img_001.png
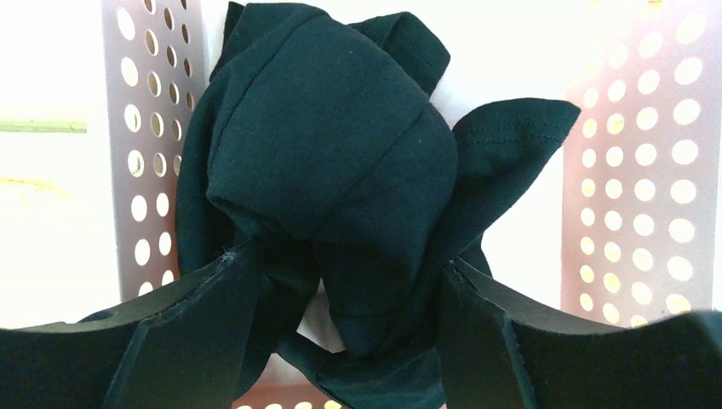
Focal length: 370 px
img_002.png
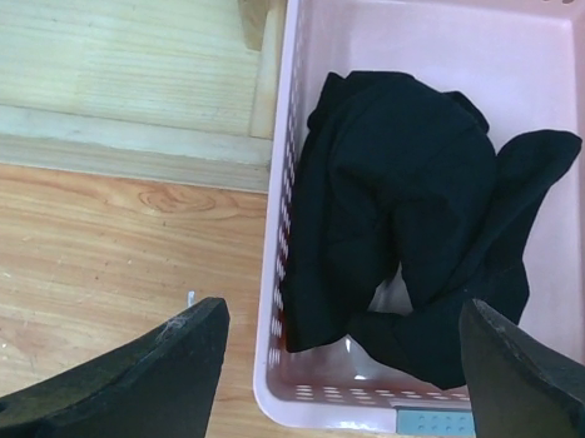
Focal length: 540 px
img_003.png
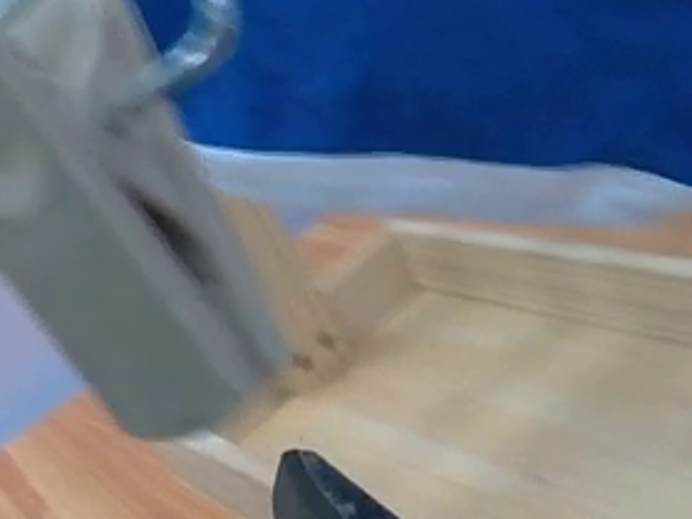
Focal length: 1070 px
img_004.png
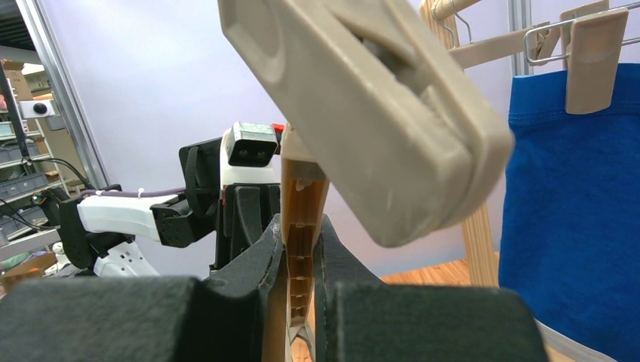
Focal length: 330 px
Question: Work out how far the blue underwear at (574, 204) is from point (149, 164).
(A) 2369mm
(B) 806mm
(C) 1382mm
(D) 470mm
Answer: (B) 806mm

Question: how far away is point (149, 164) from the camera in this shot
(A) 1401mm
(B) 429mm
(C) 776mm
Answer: (C) 776mm

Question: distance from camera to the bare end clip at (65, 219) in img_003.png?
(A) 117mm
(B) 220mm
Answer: (A) 117mm

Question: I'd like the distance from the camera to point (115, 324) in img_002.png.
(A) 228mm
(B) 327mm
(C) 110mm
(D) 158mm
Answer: (B) 327mm

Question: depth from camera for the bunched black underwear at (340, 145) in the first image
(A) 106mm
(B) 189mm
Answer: (A) 106mm

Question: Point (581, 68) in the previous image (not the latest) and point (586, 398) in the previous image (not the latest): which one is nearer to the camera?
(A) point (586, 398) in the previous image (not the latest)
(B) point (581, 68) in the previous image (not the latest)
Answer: (B) point (581, 68) in the previous image (not the latest)

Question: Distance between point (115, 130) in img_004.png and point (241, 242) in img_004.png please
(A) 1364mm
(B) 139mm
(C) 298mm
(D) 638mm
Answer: (D) 638mm

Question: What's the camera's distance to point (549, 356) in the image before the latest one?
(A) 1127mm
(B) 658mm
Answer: (B) 658mm

